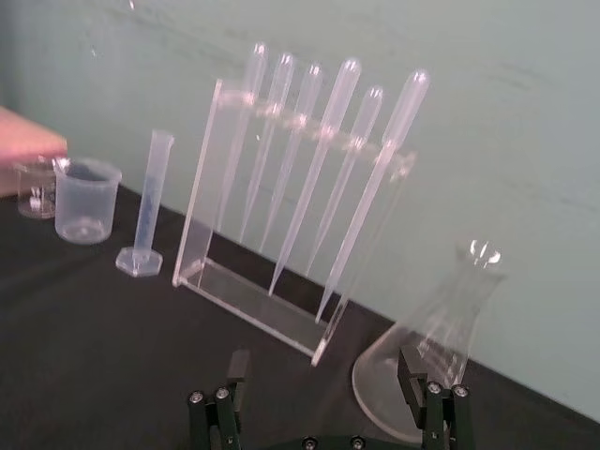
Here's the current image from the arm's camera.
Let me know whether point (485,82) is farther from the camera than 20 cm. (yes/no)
Yes
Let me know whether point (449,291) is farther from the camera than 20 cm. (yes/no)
Yes
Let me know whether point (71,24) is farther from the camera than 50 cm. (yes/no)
Yes
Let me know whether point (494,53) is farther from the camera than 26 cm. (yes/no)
Yes
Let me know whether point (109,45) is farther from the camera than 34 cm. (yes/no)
Yes
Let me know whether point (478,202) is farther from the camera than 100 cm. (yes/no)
No
